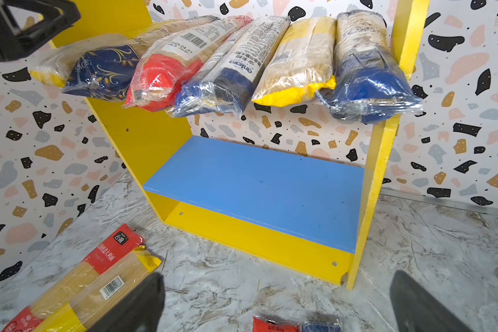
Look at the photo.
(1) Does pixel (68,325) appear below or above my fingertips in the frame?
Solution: below
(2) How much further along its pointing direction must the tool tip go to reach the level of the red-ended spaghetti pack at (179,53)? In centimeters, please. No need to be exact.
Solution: around 23 centimeters
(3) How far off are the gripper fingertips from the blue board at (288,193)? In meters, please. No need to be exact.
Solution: around 0.40 meters
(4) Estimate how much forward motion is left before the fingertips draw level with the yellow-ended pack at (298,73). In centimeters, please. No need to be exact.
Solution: around 16 centimeters
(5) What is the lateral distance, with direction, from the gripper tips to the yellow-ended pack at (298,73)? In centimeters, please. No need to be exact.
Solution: 2 centimeters to the right
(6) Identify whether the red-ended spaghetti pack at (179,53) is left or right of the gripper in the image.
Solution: left
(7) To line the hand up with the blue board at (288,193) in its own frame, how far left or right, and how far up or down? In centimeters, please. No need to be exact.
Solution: 3 centimeters to the right; 21 centimeters down
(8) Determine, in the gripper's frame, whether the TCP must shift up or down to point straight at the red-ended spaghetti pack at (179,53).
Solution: up
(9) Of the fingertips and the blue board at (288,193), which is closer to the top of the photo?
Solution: the blue board at (288,193)
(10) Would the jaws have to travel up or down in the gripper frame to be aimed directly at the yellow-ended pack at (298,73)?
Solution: up
